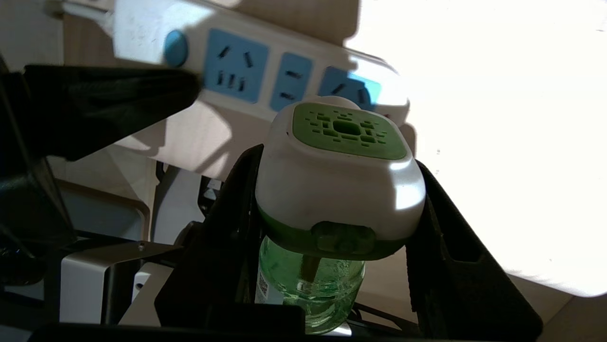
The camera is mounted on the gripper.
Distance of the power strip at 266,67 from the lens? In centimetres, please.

18.5 centimetres

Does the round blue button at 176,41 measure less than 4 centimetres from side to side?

Yes

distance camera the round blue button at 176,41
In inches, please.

7.2 inches

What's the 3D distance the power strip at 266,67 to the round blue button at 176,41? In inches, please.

2.2 inches

